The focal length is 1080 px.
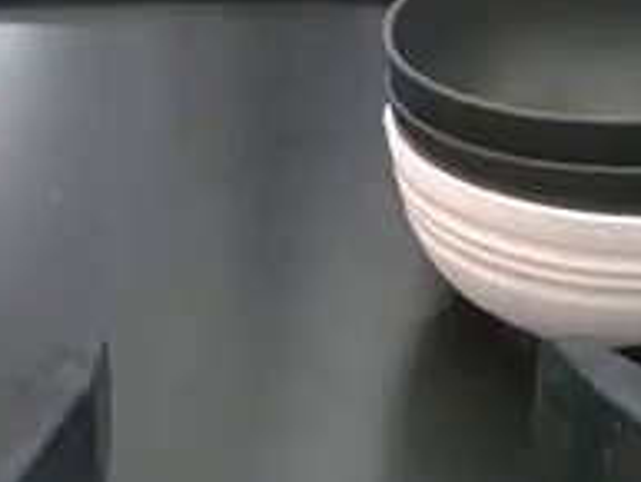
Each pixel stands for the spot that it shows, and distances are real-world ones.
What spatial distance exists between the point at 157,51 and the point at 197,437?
36.1 cm

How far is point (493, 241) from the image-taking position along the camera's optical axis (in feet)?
1.060

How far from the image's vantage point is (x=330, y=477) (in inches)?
13.37

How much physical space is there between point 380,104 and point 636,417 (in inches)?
19.71

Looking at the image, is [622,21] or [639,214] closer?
[639,214]

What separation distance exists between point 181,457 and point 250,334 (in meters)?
0.069

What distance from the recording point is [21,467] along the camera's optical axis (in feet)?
0.247

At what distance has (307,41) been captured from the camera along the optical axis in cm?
66.5

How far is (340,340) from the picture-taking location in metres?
0.401

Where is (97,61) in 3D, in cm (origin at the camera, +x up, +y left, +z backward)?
(11.0, 13.7, -64.9)

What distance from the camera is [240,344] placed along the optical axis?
1.313ft

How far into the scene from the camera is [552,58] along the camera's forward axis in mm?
427

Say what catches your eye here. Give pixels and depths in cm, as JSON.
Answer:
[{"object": "white bowl", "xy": [622, 241], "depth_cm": 30.9}]

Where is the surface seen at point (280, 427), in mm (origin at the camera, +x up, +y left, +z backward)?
(-62, 14, -360)

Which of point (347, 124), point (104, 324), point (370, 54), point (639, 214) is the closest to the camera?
point (639, 214)

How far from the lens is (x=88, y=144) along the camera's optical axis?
546 mm

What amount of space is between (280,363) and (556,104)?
14.8 centimetres

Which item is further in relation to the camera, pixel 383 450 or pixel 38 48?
pixel 38 48
